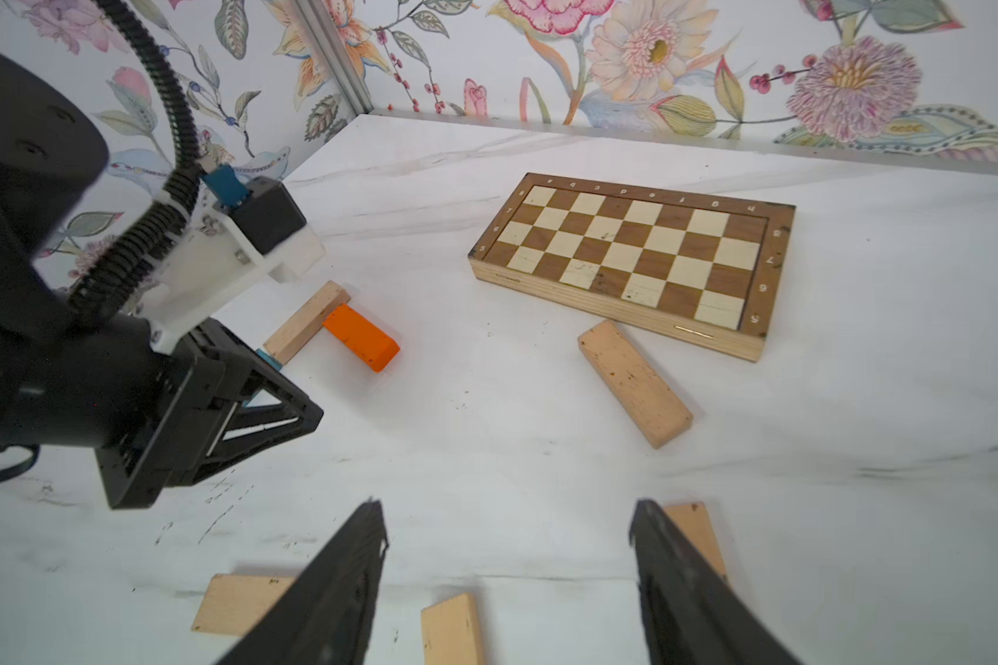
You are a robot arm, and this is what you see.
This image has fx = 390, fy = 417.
(1) From the wrist camera view, how far is the loose pale block at (450, 630) from the fingertips? Report lengths in meters.
Solution: 0.168 m
